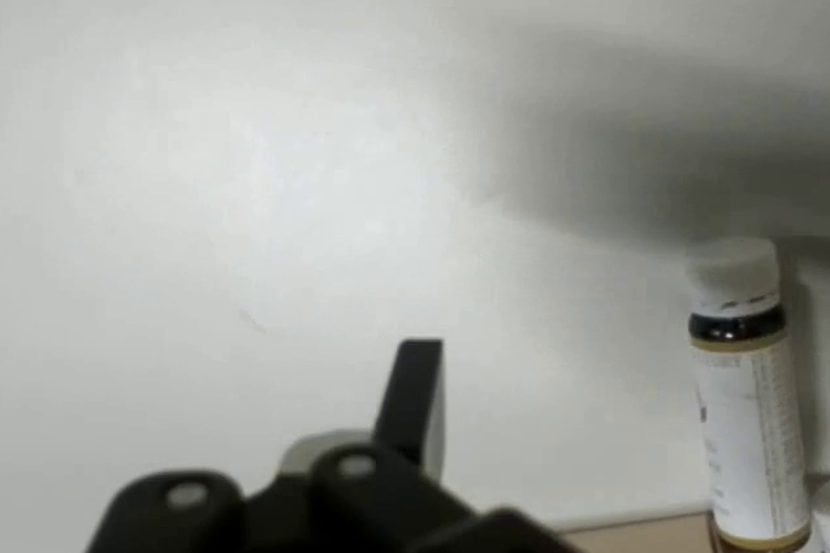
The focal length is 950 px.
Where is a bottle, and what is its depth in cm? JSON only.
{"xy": [738, 320], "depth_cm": 22.9}
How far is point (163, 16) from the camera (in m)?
0.237
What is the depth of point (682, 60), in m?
0.229
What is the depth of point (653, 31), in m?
0.228
